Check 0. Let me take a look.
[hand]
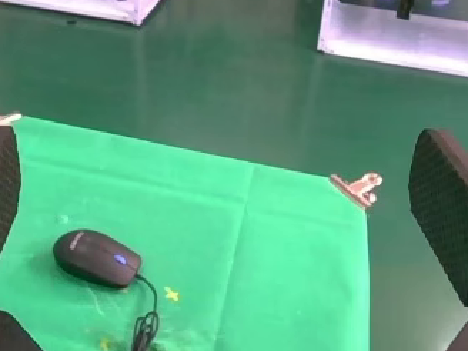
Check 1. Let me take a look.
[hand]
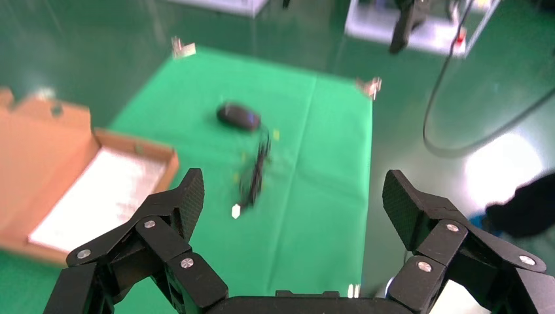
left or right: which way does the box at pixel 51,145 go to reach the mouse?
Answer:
Right.
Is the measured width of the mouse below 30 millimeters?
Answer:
No.
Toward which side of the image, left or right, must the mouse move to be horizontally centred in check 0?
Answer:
Right.
